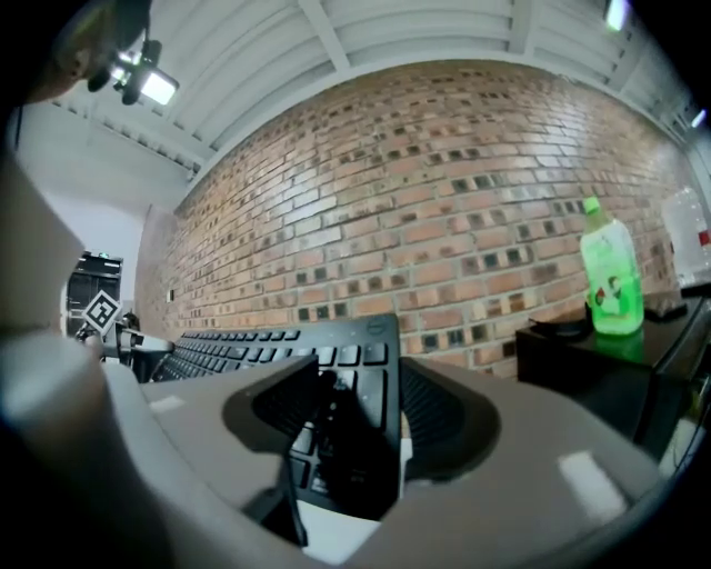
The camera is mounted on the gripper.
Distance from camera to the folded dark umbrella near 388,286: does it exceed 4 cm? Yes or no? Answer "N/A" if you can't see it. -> N/A
